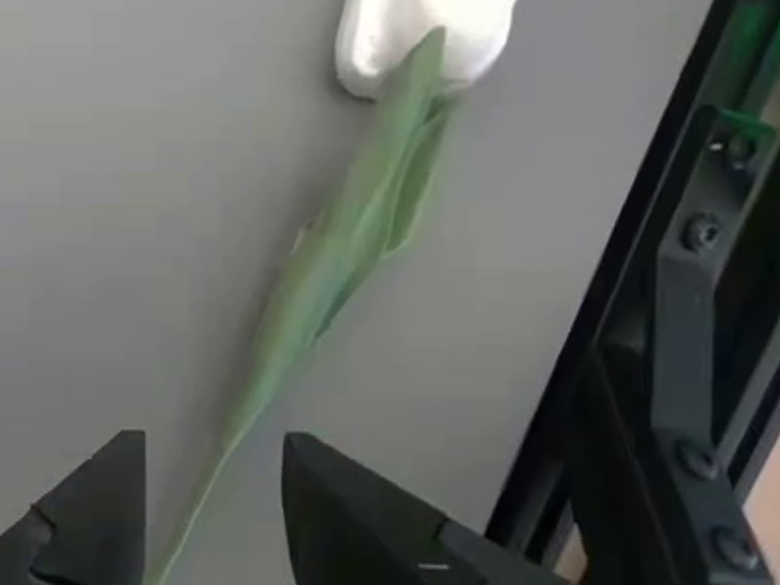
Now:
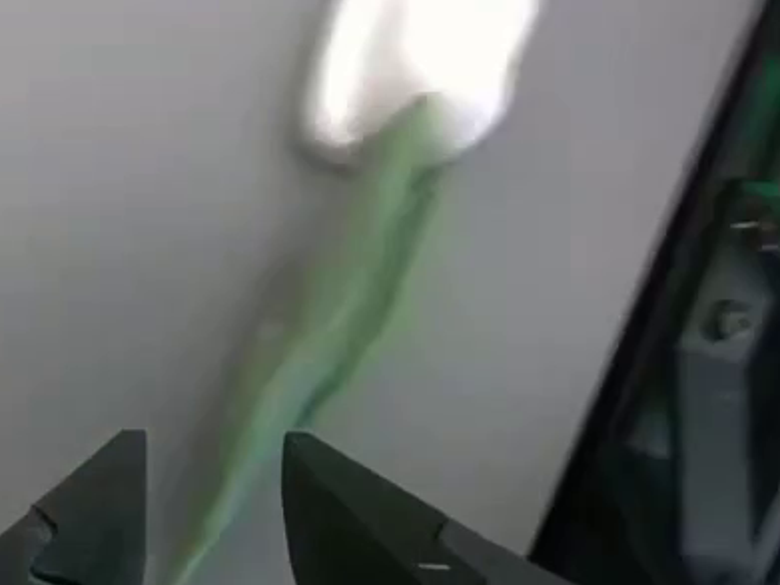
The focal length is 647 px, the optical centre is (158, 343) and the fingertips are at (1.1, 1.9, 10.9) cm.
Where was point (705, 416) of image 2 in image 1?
[676, 315]
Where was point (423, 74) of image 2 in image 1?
[441, 10]
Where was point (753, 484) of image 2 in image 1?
[715, 372]
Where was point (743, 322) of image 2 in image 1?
[712, 232]
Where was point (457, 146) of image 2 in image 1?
[471, 74]
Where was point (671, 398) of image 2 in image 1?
[649, 301]
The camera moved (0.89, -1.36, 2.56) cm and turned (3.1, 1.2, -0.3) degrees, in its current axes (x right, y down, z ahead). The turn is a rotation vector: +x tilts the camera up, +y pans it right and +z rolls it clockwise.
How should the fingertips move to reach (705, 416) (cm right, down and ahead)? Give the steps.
Same point in image 1: (676, 315)
Lens distortion: small
With the camera's turn undone = (676, 315) rotated by (-3.1, -1.2, 0.3) degrees = (654, 353)
Shift in y = 353 - 416 = -63 px
Pixels from centre = 353 - 343 = 10 px
Depth = (focal length · move down - pixels from centre · move ahead) / shift = (647 · (-1.36) - 10 · 2.56) / (-63) = (-879.92 - 25.6) / (-63) = -905.52 / (-63) = 14.4 cm
Right of the camera = (x - centre x) · depth / focal length = (705 - 158) · 14.4 / 647 = 12.2 cm
Down from the camera = (y - centre y) · depth / focal length = (416 - 343) · 14.4 / 647 = 1.6 cm
From the fingertips = (right, down, depth) - fingertips = (12.2, 1.6, 14.4) - (1.1, 1.9, 10.9) = (11.1, -0.3, 3.5) cm
Between the fingers? no
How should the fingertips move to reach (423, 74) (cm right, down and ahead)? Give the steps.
Same point in image 1: (441, 10)
Lens distortion: small, but the point shifts too little to triangulate reliably
Estimated depth ≈ 11.6 cm
Right of the camera = (x - centre x) · depth / focal length = (423 - 158) · 11.6 / 647 = 4.8 cm
Down from the camera = (y - centre y) · depth / focal length = (74 - 343) · 11.6 / 647 = -4.8 cm
From the fingertips = (right, down, depth) - fingertips = (4.8, -4.8, 11.6) - (1.1, 1.9, 10.9) = (3.7, -6.7, 0.7) cm
Between the fingers? no
